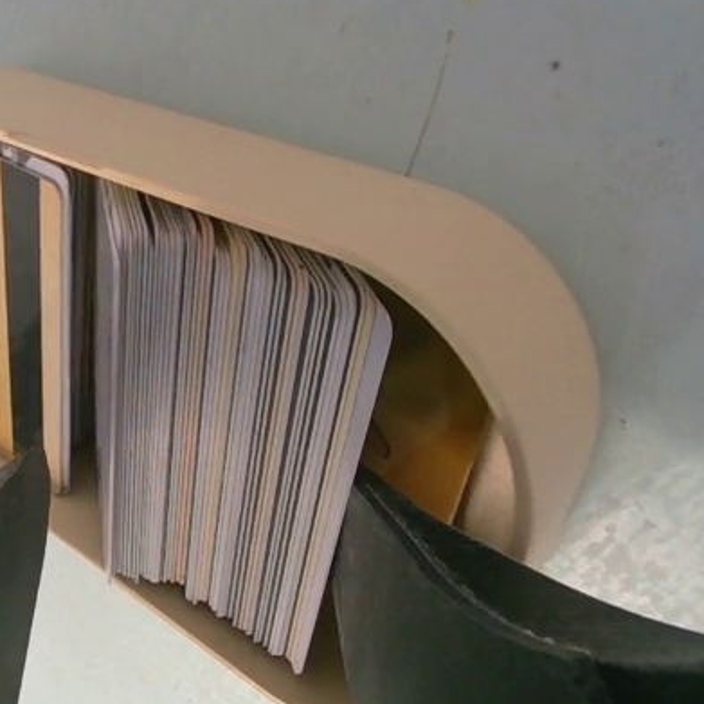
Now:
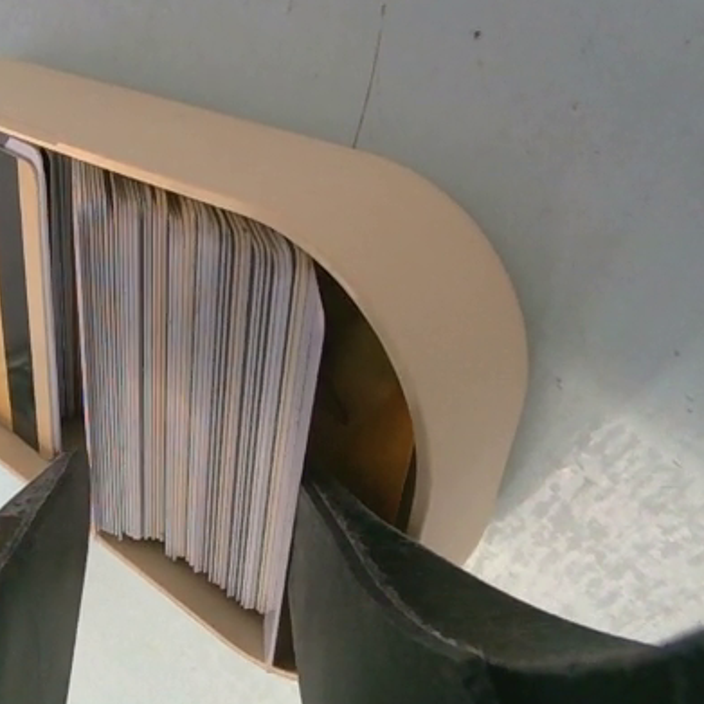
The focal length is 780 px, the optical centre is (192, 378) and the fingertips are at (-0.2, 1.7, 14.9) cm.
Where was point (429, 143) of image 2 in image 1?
[493, 174]
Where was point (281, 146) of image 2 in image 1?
[343, 175]
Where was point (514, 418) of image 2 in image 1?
[585, 453]
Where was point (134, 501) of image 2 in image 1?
[154, 543]
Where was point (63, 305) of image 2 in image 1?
[84, 333]
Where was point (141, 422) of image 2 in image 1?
[168, 461]
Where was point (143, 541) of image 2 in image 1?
[161, 584]
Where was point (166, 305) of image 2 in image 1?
[207, 338]
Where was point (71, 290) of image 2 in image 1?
[94, 318]
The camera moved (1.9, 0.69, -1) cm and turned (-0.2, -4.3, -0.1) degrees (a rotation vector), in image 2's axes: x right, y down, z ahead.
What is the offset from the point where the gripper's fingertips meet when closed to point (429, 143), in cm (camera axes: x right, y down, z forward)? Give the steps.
Same point in image 1: (493, 174)
Lens distortion: small
With the camera's turn undone = (493, 174) rotated by (0.2, 4.3, 0.1) degrees = (563, 165)
Parallax in x = 563 - 429 = 134 px
Pixels from centre = 563 - 192 = 371 px
Depth = (focal length * move right - pixels from centre * move ahead) / parallax = (780 * 1.9 - 371 * (-1)) / 134 = (1482 - (-371)) / 134 = 1853 / 134 = 13.8 cm
Right of the camera = (x - centre x) * depth / focal length = (429 - 192) * 13.8 / 780 = 4.2 cm
Down from the camera = (y - centre y) * depth / focal length = (143 - 378) * 13.8 / 780 = -4.2 cm
From the fingertips = (right, down, depth) - fingertips = (4.2, -4.2, 13.8) - (-0.2, 1.7, 14.9) = (4.4, -5.9, -1.1) cm
If I closed now, would that point be between the fingertips? no
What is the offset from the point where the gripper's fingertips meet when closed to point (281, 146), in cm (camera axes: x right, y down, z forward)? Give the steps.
Same point in image 1: (343, 175)
Lens distortion: small
With the camera's turn undone = (343, 175) rotated by (0.2, 4.3, 0.1) degrees = (405, 169)
Parallax in x = 405 - 281 = 124 px
Pixels from centre = 405 - 192 = 213 px
Depth = (focal length * move right - pixels from centre * move ahead) / parallax = (780 * 1.9 - 213 * (-1)) / 124 = (1482 - (-213)) / 124 = 1695 / 124 = 13.7 cm
Right of the camera = (x - centre x) * depth / focal length = (281 - 192) * 13.7 / 780 = 1.6 cm
Down from the camera = (y - centre y) * depth / focal length = (146 - 378) * 13.7 / 780 = -4.1 cm
From the fingertips = (right, down, depth) - fingertips = (1.6, -4.1, 13.7) - (-0.2, 1.7, 14.9) = (1.8, -5.8, -1.2) cm
If I closed now, would that point be between the fingertips? no
